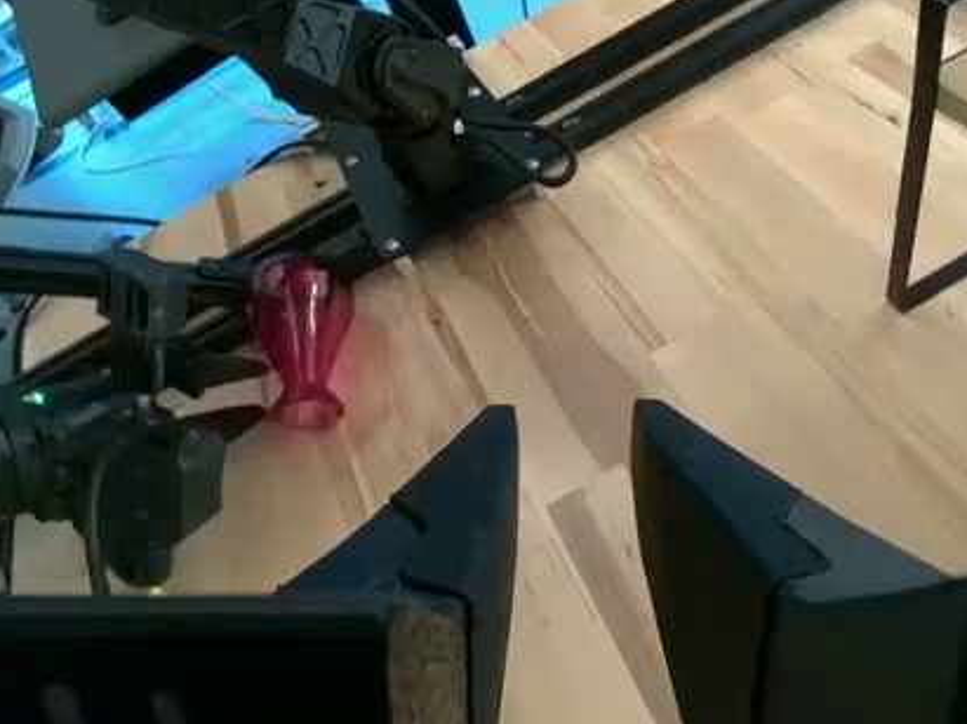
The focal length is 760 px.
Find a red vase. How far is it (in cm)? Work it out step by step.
Position in the image: (302, 299)
Endpoints: (303, 257), (303, 426)
Span in the image = 426 - 257 = 169 px
True span ~ 10.5 cm
Depth = focal length * true span / span in the image = 760 * 10.5 / 169 = 47.2 cm
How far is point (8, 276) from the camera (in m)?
0.435
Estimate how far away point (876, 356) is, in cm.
37.3
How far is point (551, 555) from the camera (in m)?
0.367
